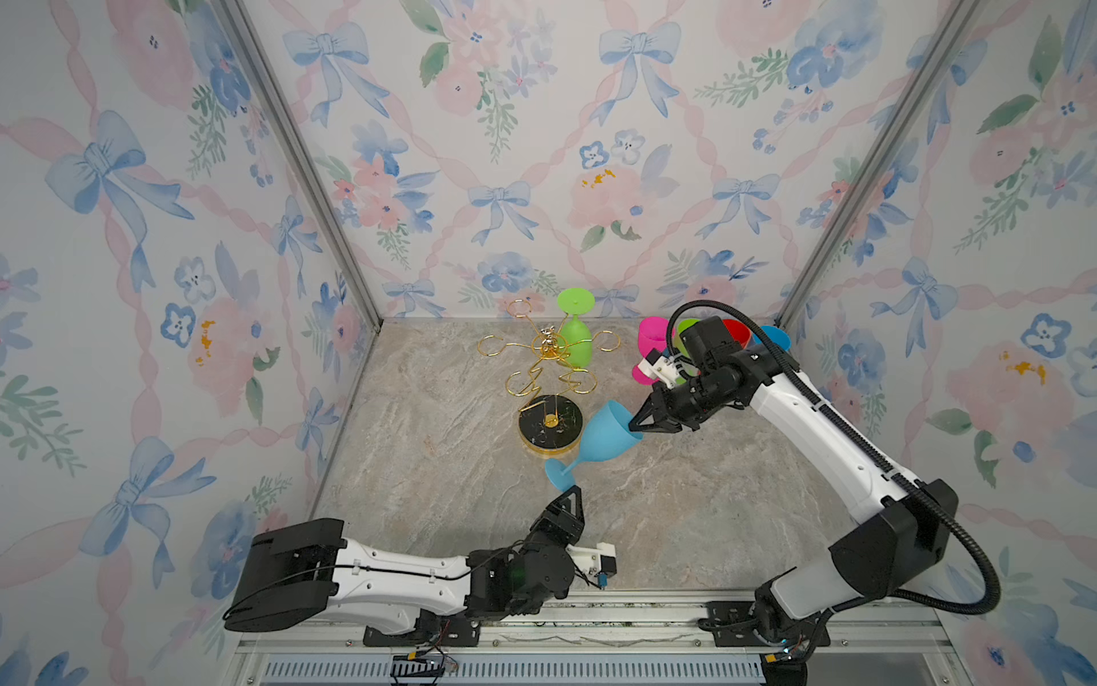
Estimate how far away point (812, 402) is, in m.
0.508
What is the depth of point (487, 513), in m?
0.887
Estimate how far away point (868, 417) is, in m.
0.940
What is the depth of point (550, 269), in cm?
114.4
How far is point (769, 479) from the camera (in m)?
0.937
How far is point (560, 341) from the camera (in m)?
0.790
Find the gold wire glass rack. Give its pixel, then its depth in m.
(550, 420), 0.999 m
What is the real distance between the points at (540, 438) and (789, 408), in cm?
57.3
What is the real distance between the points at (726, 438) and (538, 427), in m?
0.441
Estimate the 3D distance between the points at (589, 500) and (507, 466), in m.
0.196
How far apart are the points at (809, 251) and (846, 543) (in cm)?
85.6
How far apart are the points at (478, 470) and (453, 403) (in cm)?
19.4
